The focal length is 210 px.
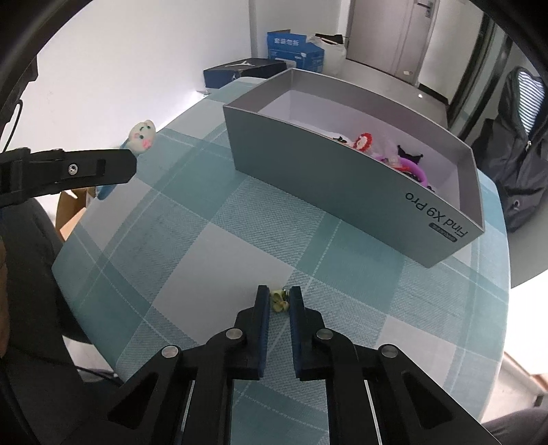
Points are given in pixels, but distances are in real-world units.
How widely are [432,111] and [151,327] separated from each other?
6.637 ft

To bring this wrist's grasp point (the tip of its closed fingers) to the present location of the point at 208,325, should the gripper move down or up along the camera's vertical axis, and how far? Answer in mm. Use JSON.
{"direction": "down", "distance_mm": 18}

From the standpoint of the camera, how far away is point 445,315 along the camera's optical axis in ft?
0.381

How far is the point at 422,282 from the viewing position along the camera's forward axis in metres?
0.130

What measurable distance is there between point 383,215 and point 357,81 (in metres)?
1.721

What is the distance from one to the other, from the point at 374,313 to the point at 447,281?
76 mm

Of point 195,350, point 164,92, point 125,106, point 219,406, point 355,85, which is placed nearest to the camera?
point 219,406

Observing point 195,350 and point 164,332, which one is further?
point 164,332

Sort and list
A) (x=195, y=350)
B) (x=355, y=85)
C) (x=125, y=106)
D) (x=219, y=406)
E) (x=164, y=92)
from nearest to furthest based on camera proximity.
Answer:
(x=219, y=406) < (x=195, y=350) < (x=355, y=85) < (x=125, y=106) < (x=164, y=92)

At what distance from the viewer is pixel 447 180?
0.149 m

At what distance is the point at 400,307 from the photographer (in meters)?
0.123

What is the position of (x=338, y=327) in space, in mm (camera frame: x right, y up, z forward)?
(36, -56, 119)

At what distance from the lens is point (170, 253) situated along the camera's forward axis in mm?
138

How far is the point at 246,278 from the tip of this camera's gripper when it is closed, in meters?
0.025

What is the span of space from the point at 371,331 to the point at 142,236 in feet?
0.595

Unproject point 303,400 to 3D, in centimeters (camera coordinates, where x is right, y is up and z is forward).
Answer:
(1.4, -9.7, 9.8)

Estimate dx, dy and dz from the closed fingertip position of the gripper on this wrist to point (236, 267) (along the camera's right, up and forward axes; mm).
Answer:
(-30, 17, 6)

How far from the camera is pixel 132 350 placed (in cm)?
10.5

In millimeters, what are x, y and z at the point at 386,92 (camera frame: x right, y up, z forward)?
(823, 1130, 1201)

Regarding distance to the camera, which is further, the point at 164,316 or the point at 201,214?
the point at 201,214

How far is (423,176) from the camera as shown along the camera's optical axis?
0.481 feet

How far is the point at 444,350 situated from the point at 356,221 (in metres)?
0.124

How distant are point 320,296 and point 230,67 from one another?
1040 millimetres

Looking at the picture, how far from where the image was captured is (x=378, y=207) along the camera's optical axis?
4.70 inches

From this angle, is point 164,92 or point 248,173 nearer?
point 248,173

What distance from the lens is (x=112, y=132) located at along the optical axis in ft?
1.894

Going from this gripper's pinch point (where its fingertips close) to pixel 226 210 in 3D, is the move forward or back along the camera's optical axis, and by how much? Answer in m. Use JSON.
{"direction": "forward", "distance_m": 0.025}
